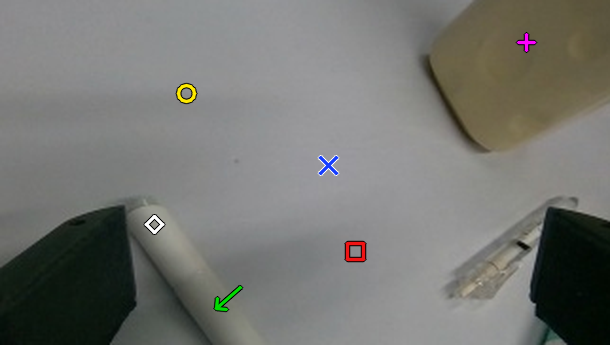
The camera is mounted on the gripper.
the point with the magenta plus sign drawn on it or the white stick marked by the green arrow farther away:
the point with the magenta plus sign drawn on it
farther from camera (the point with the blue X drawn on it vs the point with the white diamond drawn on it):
the point with the blue X drawn on it
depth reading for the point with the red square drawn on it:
0.175 meters
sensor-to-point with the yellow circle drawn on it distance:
0.167 meters
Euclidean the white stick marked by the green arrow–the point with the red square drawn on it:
0.070 meters
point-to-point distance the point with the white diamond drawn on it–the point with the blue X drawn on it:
0.086 meters
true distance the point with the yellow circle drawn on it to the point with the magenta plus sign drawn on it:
0.167 meters
